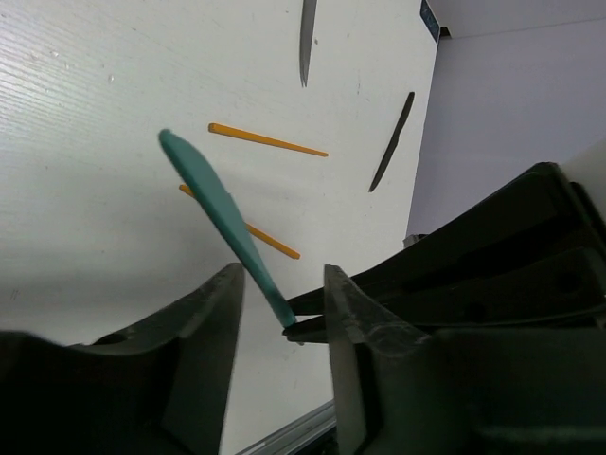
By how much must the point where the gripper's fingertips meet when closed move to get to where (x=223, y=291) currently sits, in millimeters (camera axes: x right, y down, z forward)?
(-16, 1, -39)

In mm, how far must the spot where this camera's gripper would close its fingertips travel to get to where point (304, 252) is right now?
318

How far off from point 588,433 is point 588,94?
816 millimetres

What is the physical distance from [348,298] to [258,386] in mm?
370

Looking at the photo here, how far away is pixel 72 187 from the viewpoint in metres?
0.24

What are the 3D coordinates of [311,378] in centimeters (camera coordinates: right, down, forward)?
(2.3, 21.1, 53.1)

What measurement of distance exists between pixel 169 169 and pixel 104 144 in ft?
0.18

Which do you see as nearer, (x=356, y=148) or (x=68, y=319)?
(x=68, y=319)

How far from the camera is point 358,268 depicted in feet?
1.95

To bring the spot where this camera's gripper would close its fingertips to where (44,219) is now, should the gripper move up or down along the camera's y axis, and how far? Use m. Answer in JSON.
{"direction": "up", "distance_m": 0.024}

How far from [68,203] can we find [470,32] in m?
0.80

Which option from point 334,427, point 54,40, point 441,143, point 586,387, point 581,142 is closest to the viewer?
point 586,387

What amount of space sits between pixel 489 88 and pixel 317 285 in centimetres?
54.7

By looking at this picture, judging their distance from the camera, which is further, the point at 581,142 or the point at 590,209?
the point at 581,142

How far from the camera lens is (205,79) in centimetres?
31.2

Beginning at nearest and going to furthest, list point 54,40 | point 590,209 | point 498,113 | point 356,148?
point 590,209, point 54,40, point 356,148, point 498,113

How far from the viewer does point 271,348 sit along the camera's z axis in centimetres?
44.1

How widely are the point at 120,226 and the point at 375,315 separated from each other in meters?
0.24

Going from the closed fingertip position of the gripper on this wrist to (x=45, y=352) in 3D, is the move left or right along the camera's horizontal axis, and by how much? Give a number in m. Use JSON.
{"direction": "left", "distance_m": 0.021}

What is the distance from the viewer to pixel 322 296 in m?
0.17

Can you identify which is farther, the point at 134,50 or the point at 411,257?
the point at 134,50

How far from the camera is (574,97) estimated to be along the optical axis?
648 mm

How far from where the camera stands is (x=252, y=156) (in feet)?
1.21

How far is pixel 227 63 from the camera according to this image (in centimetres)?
32.6

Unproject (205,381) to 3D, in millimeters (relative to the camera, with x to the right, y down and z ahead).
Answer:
(-22, 36, 89)

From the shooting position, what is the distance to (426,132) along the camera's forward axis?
795 mm

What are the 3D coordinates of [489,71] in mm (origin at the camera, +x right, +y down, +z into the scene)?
(382, -316, 729)
